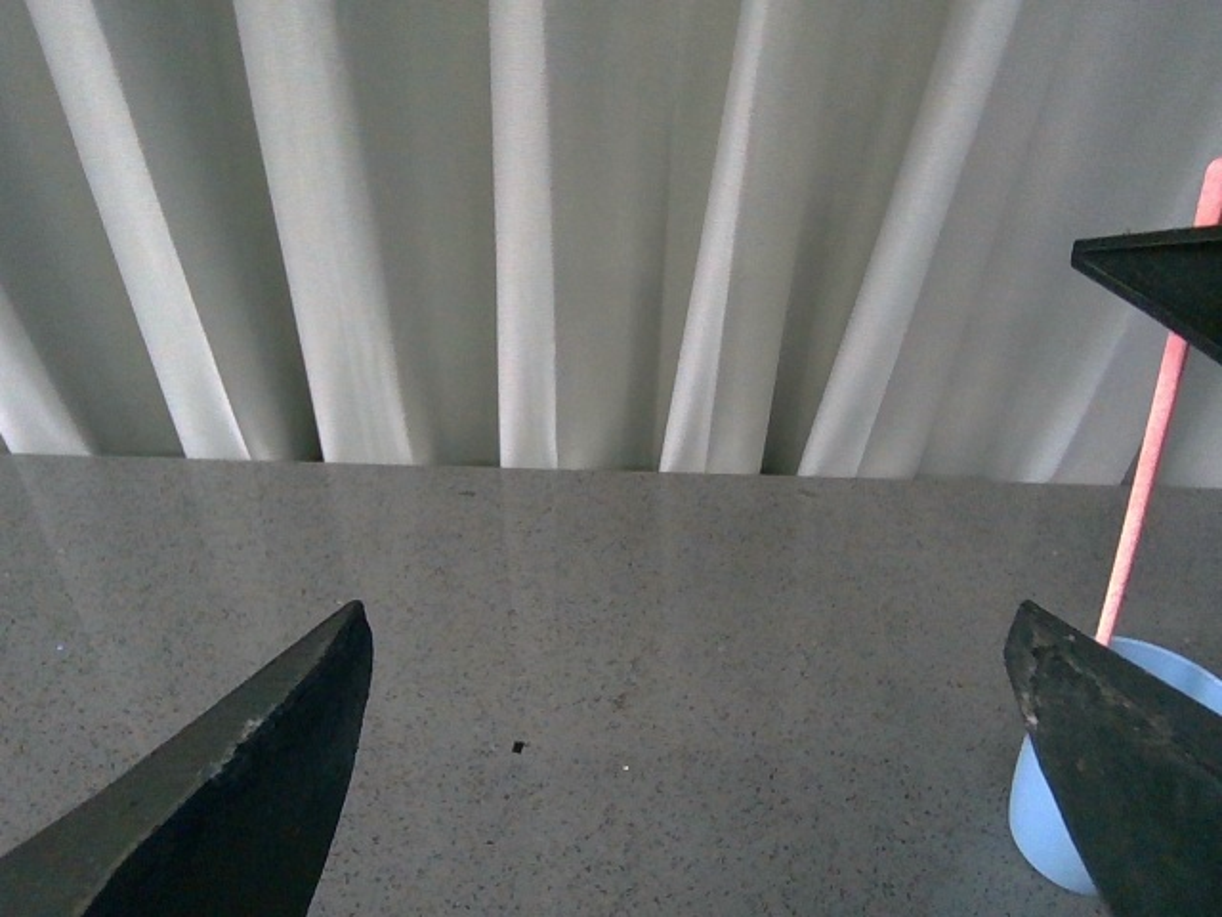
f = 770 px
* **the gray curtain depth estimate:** 55.4 centimeters
